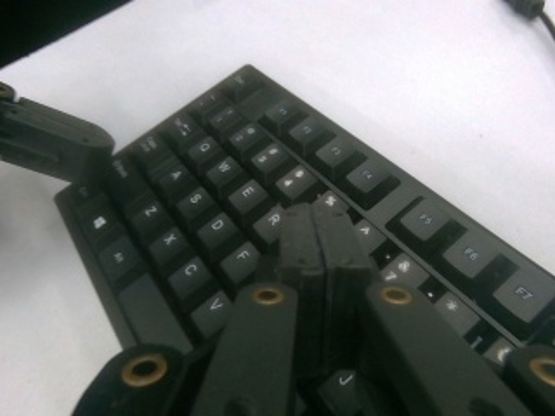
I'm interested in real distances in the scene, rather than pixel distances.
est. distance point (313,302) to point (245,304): 16mm.
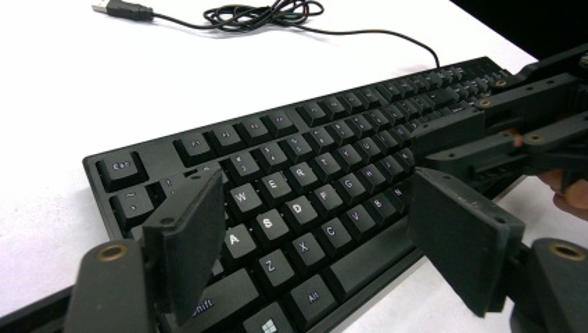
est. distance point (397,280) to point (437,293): 27mm.
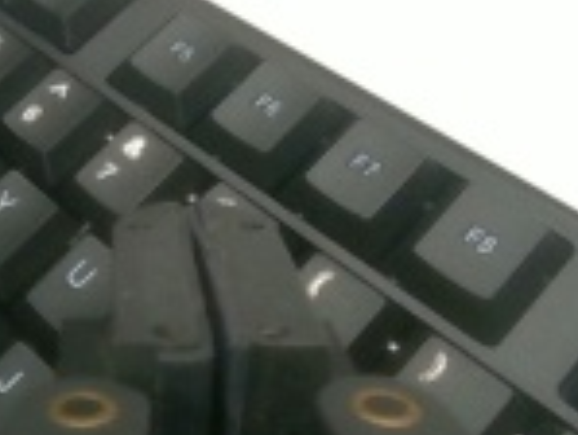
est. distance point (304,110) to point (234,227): 44mm.
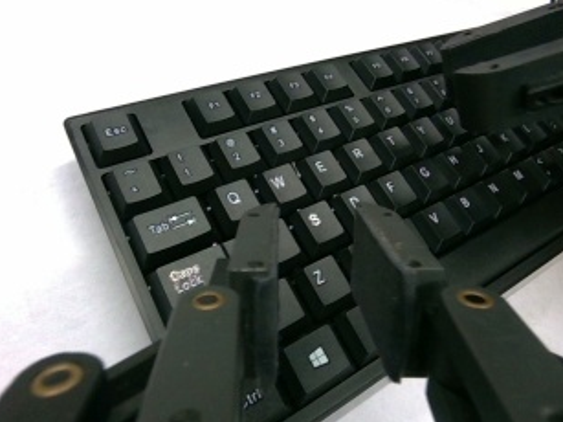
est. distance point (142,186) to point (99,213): 16mm.
